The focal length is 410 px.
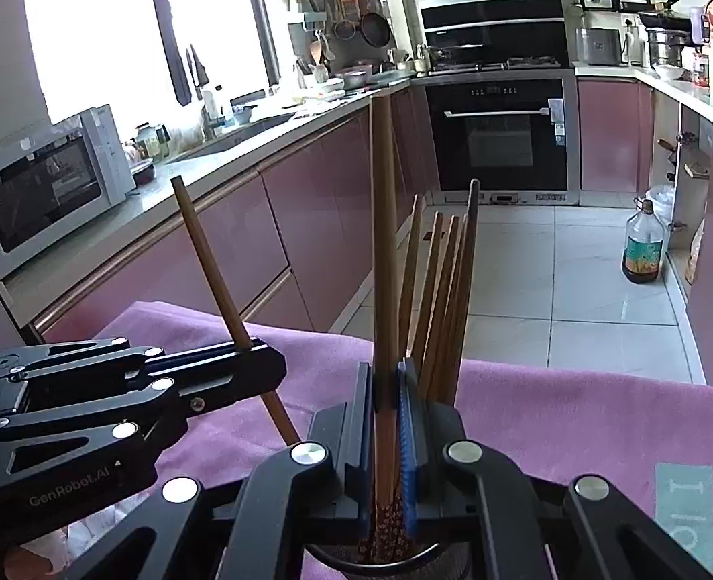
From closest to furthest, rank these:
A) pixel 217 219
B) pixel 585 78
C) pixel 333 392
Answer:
pixel 333 392 < pixel 217 219 < pixel 585 78

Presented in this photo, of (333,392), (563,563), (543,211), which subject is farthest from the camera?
(543,211)

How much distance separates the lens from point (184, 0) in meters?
1.40

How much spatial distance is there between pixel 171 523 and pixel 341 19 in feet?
8.92

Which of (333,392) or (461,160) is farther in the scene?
(461,160)

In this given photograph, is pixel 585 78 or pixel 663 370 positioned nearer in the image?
pixel 663 370

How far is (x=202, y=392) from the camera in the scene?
116mm

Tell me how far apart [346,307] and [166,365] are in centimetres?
143.5

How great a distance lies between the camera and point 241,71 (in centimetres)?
186.0

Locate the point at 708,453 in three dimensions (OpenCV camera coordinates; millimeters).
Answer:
(244, 120, 192)

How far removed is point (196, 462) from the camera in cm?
30.9

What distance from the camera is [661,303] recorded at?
125.4 cm

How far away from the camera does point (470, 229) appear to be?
0.593 feet

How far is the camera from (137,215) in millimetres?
727

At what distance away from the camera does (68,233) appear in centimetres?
75.9

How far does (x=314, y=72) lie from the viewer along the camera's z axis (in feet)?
6.42

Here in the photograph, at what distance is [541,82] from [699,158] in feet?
3.15

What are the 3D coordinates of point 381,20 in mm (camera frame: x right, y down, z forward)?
(137, -1734, 2246)

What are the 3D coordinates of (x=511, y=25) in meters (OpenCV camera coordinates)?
(0.879, -1.527, 1.903)

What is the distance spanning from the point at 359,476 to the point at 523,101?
2174 millimetres

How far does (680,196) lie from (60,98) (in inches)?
88.47

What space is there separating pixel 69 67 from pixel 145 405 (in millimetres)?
1539
